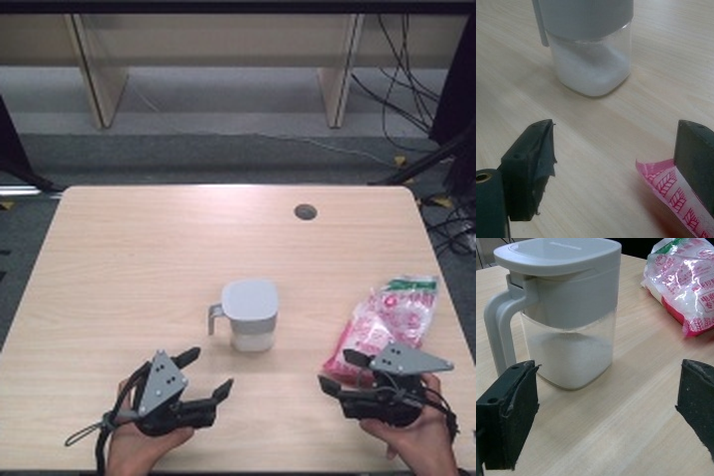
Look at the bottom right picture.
Find the distance between the lidded sugar canister at column 565, row 312 and the spot at column 591, row 423. [millimeters] A rough figure will do. -> Approx. 89 mm.
If I'm looking through this camera, how far away is the lidded sugar canister at column 565, row 312? [millimeters] A rough figure will do. -> Approx. 154 mm.
What's the depth to the spot at column 613, row 246? [millimeters] A rough figure will do. -> Approx. 163 mm.
distance from the spot at column 608, row 260 to the spot at column 656, row 324? [millimeters] A rough figure will do. -> Approx. 168 mm.
